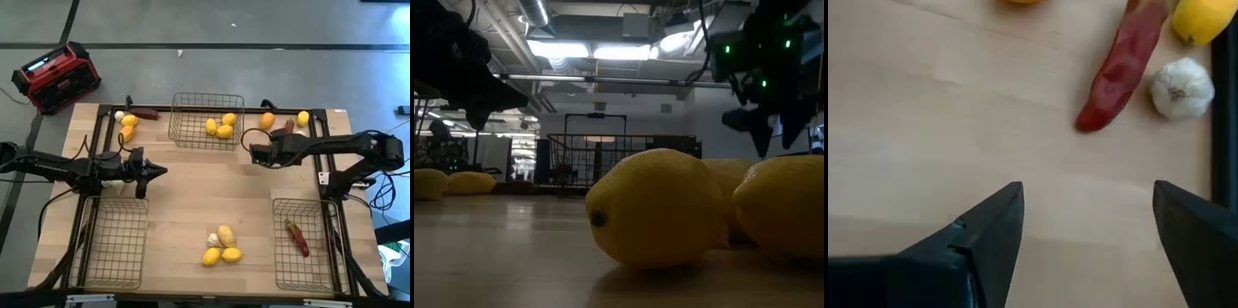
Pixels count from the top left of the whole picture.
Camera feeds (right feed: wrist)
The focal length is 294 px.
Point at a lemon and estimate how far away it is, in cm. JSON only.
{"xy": [1206, 10], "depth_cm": 24.8}
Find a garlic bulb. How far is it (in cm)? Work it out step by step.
Pixel: (1182, 91)
Edge pixels: (1172, 62), (1190, 116)
Apparent size = sqrt((1190 - 1172)^2 + (116 - 62)^2) = 57 px
Physical size ≈ 4.6 cm
Distance = focal length * physical size / apparent size = 294 * 4.6 / 57 = 23.7 cm
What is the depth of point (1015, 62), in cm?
22.3
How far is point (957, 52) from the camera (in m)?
0.210
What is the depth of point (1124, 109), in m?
0.249
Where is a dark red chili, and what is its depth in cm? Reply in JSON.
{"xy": [1121, 66], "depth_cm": 22.2}
